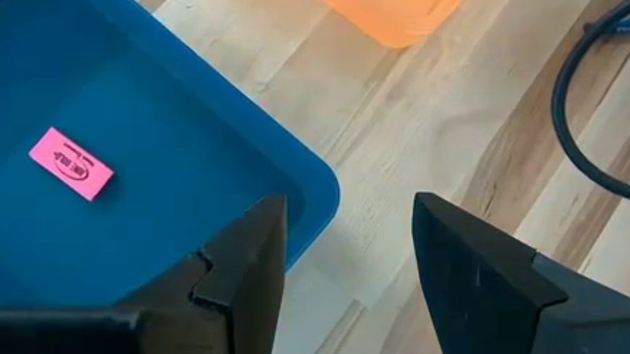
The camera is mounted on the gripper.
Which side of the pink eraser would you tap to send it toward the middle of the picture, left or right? left
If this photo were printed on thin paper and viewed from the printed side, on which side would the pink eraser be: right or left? left
